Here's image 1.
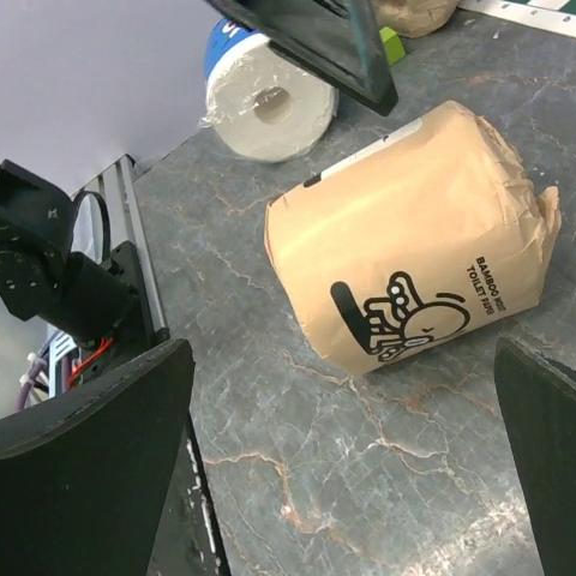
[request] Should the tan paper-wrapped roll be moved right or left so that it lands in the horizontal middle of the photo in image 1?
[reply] Left
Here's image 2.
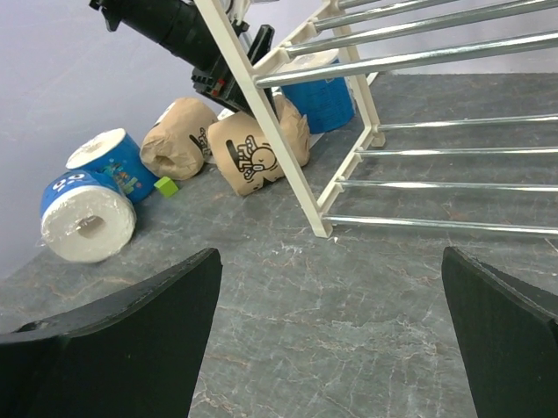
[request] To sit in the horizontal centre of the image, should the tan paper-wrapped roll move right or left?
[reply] Right
